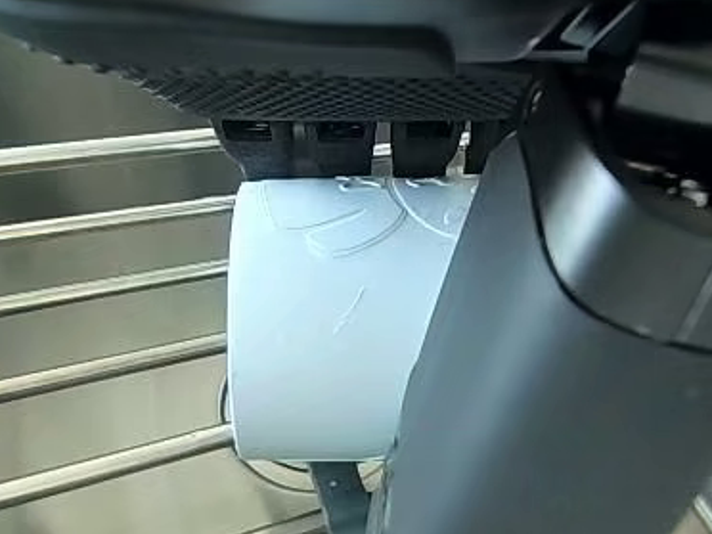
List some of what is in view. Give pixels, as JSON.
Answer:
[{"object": "cup", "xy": [324, 335]}]

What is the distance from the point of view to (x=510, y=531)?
9.1 cm

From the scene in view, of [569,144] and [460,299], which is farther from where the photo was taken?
[460,299]

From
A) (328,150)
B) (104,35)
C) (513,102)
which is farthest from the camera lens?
(328,150)

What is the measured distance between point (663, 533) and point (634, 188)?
5.4cm

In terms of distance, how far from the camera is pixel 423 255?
11.1 cm

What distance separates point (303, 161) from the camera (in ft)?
0.39

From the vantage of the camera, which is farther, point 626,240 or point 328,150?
point 328,150

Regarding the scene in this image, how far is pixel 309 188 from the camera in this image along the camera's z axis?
0.392 ft

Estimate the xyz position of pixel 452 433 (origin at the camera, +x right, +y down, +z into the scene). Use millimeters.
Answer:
(15, 26, 91)

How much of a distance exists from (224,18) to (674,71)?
0.05 m

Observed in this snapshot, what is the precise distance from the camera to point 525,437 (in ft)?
0.27

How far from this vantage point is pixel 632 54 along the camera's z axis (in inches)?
2.40

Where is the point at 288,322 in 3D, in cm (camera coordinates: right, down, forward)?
(-1.3, 1.1, 11.6)

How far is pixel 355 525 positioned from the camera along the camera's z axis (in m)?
0.14

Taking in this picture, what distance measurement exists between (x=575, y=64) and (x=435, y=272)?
0.05 m

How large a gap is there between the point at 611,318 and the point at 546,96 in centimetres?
2.8

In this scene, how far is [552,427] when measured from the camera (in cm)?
7.8
